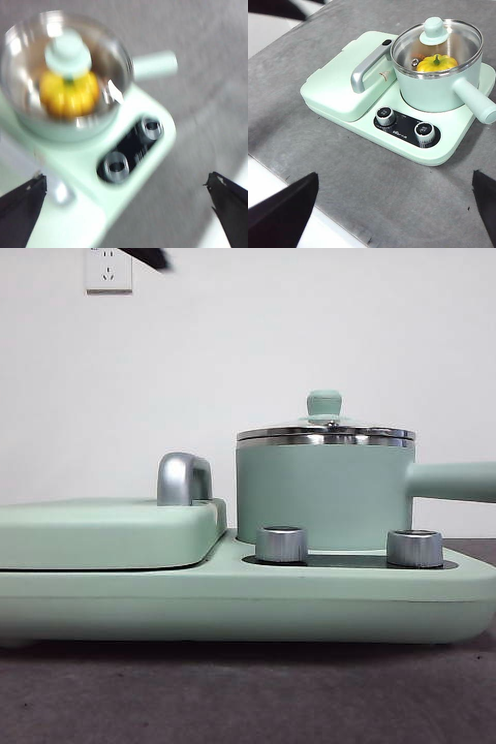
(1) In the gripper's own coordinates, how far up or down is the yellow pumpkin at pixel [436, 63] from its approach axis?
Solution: Up by 20 mm
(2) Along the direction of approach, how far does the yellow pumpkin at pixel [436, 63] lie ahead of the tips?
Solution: 330 mm
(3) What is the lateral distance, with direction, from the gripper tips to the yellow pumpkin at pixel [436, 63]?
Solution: Right by 75 mm
